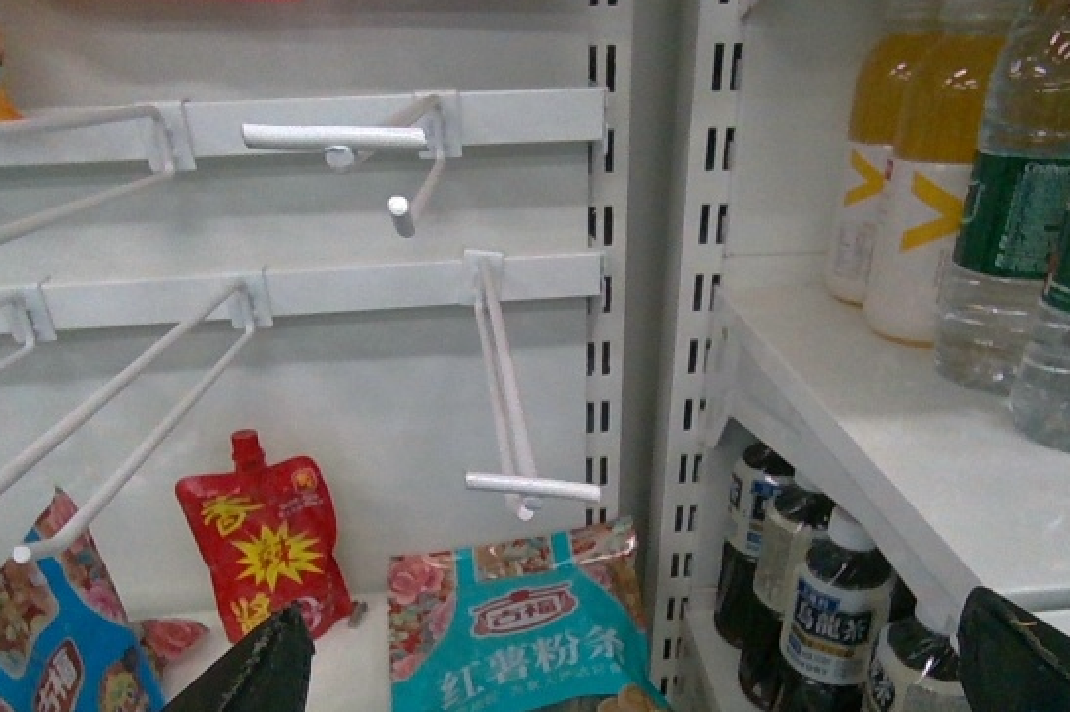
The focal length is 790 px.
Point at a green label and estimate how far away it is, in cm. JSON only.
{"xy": [1015, 199], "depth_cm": 36.1}
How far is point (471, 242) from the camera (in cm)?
51.7
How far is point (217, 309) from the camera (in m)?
0.484
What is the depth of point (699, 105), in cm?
50.2
